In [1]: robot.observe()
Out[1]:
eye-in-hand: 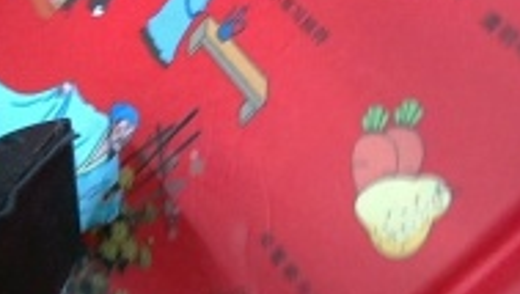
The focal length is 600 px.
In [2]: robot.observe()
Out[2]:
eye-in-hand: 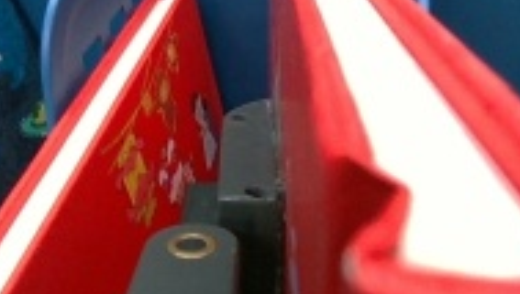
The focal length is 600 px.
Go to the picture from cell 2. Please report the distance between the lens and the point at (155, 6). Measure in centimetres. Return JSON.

{"result_cm": 18.8}

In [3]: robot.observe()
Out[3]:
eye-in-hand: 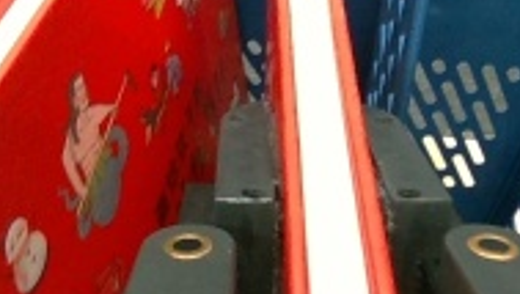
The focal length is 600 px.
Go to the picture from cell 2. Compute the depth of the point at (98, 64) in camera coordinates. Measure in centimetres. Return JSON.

{"result_cm": 15.6}

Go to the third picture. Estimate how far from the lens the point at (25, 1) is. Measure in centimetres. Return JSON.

{"result_cm": 10.0}

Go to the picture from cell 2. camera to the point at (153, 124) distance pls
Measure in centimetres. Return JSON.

{"result_cm": 15.8}

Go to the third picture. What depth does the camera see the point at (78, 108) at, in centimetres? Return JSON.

{"result_cm": 11.0}

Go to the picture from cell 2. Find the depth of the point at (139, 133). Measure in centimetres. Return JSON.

{"result_cm": 14.9}

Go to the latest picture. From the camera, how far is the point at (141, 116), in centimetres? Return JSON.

{"result_cm": 14.2}

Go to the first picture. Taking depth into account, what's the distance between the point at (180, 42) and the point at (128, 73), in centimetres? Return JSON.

{"result_cm": 1.1}

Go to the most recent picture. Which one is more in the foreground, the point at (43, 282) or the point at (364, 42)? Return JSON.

{"result": "point at (43, 282)"}

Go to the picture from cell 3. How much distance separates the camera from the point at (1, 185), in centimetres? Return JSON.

{"result_cm": 8.8}

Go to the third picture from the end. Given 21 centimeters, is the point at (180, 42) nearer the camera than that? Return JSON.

{"result": true}

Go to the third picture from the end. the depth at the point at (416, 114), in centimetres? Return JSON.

{"result_cm": 8.2}

